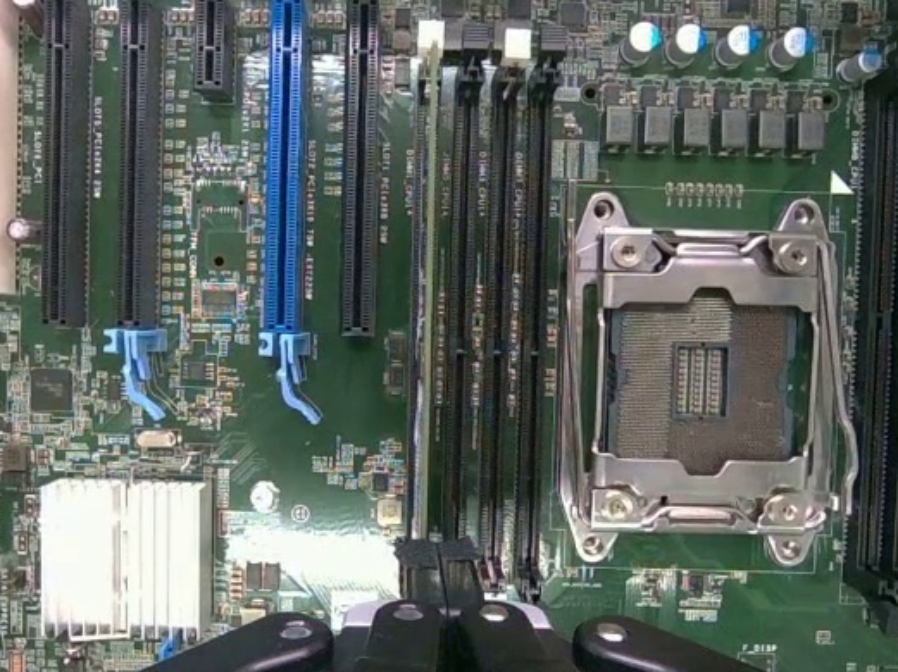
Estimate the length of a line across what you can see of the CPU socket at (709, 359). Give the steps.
True span ≈ 8.3 cm
Edge pixels: (705, 532), (713, 231)
Apparent span = √((713 - 705)² + (532 - 231)²) = 301 px
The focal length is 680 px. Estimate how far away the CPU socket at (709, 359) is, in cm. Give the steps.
Distance = focal length · true span / apparent span = 680 · 8.3 / 301 = 18.8 cm
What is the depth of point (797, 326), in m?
0.187
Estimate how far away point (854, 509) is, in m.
0.189
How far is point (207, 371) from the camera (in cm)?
19.1
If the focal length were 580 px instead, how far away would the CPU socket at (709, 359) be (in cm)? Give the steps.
Distance = focal length · true span / apparent span = 580 · 8.3 / 301 = 16.0 cm
